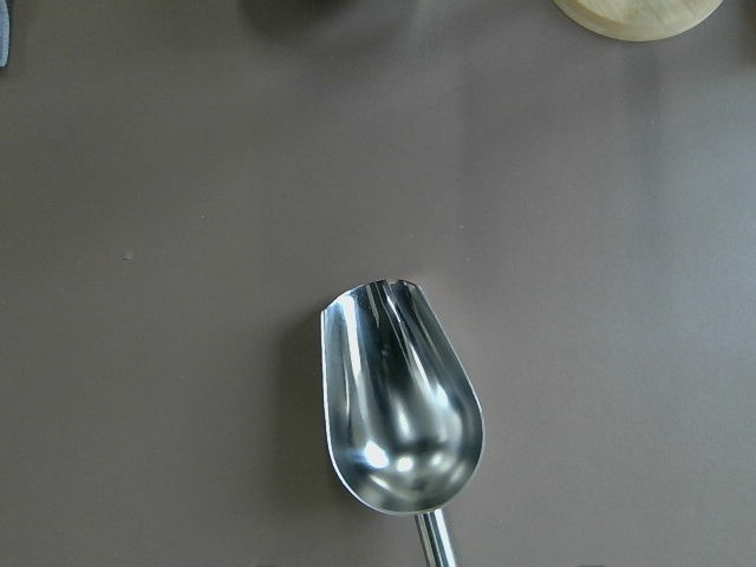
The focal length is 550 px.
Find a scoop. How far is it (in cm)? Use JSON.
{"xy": [408, 416], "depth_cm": 34.8}
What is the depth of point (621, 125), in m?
0.384
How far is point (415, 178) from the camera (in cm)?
38.5
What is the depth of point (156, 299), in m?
0.384
